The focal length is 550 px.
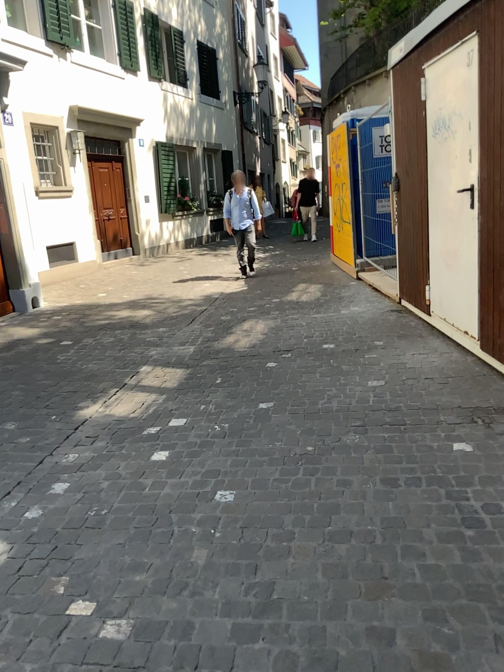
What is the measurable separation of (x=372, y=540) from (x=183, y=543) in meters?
0.76

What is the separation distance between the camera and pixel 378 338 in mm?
4844

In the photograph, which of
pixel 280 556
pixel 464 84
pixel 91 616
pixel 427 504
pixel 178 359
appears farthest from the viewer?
pixel 178 359

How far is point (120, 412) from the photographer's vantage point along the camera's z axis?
3764 mm

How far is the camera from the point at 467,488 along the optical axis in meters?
2.44

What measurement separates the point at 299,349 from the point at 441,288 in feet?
4.13

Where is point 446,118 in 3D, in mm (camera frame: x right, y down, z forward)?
(1411, -1577, 4043)

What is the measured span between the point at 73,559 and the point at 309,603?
99 cm

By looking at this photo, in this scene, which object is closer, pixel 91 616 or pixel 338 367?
pixel 91 616

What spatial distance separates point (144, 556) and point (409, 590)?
1017mm

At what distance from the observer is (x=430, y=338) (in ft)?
15.5

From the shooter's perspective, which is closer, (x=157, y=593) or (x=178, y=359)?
(x=157, y=593)

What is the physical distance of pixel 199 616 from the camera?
6.10 ft

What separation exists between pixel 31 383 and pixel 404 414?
2.95 m

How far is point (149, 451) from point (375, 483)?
1.28 meters

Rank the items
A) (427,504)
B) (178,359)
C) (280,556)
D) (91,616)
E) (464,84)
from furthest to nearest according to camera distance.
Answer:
1. (178,359)
2. (464,84)
3. (427,504)
4. (280,556)
5. (91,616)

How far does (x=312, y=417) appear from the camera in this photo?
334cm

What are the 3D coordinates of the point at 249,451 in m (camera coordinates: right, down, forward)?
(-0.02, 0.64, 2.99)

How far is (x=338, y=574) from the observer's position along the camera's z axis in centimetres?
199

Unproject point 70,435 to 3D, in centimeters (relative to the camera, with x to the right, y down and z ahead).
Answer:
(-113, 63, 344)

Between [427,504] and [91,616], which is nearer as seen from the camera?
[91,616]

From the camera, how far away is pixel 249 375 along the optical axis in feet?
13.9

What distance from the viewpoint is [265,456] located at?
9.57 feet
